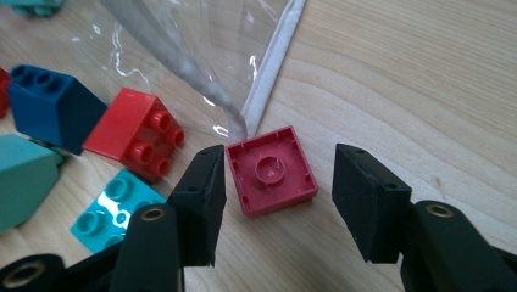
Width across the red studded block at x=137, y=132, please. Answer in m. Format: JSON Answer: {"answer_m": 0.035}
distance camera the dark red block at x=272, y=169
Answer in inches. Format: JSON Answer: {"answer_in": 4.5}
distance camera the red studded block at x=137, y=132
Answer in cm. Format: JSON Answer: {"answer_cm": 10.7}
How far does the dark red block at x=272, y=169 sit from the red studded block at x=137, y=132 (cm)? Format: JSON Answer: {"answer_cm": 5.8}
